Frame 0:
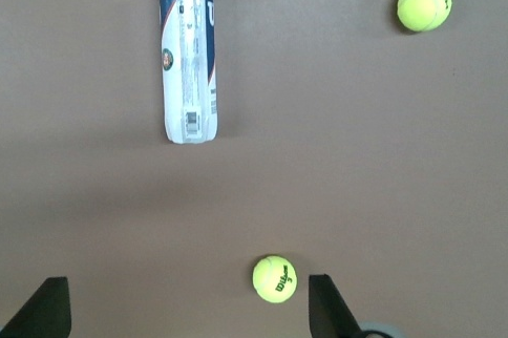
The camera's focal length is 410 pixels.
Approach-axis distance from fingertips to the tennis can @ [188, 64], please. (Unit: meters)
0.388 metres

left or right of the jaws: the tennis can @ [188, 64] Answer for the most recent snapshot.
Left

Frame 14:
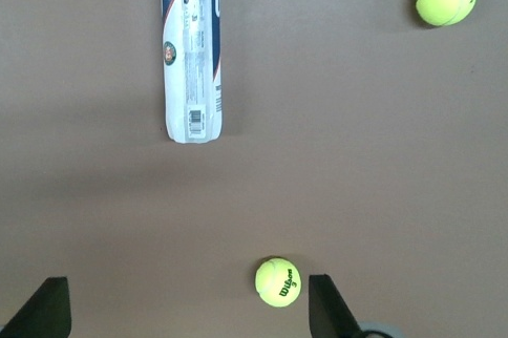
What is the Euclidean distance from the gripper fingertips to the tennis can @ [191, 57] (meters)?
0.365 metres

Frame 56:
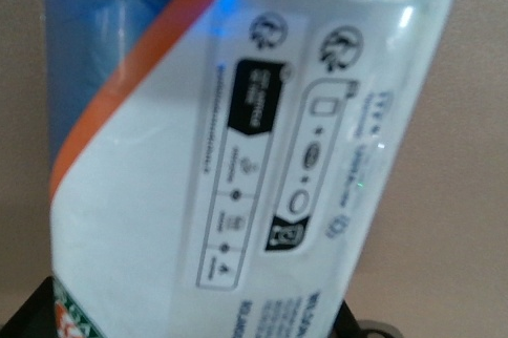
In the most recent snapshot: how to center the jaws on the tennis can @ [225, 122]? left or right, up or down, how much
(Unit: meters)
0.011 metres right, then 0.072 metres up

